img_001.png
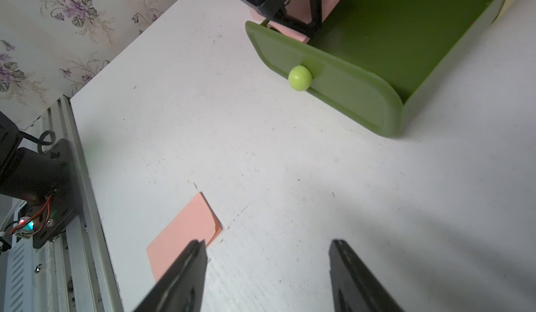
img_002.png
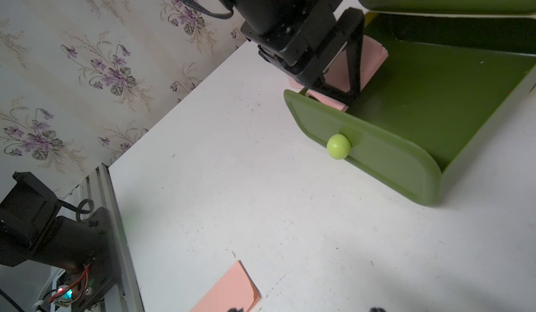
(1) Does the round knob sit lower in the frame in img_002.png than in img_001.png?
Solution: yes
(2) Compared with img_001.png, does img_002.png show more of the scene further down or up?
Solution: up
